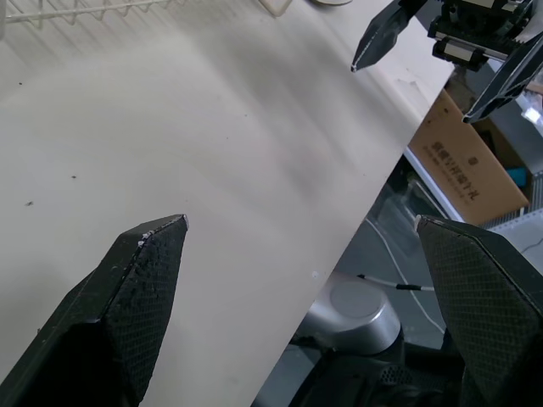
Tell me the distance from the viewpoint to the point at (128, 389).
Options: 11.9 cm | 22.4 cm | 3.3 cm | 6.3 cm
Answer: 6.3 cm
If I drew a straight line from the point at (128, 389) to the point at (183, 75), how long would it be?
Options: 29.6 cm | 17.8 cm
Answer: 17.8 cm
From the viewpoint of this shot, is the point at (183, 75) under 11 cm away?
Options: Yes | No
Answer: No
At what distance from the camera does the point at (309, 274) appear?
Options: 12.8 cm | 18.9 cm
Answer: 18.9 cm
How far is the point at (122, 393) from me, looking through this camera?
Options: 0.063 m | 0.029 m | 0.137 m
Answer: 0.063 m
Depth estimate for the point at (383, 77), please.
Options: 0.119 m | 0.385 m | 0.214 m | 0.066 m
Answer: 0.385 m
